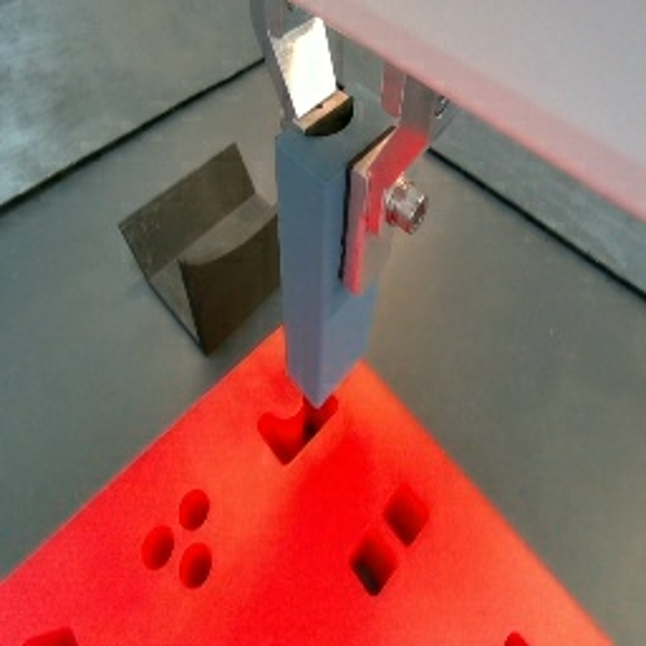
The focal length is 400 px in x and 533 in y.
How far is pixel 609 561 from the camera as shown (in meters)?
0.24

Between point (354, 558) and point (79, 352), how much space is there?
234 millimetres

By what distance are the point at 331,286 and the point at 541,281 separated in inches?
10.77

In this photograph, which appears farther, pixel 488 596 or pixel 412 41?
pixel 488 596

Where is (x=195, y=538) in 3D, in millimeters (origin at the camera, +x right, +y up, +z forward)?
(-58, -77, 189)

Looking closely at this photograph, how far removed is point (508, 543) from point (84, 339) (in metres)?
0.30

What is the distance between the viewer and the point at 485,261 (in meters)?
0.35

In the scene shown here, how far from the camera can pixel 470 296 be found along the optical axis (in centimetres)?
33.2

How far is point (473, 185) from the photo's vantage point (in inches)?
15.82

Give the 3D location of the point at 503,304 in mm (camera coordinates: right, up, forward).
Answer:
(157, 14, 329)

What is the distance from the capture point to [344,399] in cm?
22.7

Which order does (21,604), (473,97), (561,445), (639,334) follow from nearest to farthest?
(473,97)
(21,604)
(561,445)
(639,334)

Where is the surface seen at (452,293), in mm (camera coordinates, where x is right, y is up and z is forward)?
(116, 20, 333)

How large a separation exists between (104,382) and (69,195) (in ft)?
0.60

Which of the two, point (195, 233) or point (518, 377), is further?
point (195, 233)

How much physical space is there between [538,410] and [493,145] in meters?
0.21

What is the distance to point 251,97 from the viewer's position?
473 mm

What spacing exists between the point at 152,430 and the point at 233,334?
7.9 cm

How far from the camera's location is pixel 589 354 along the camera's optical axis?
30.6 cm

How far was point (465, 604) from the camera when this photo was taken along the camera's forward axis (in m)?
0.18

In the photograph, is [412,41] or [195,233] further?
[195,233]

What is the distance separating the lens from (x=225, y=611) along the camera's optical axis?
17.5cm

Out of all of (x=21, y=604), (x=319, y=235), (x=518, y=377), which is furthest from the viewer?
(x=518, y=377)
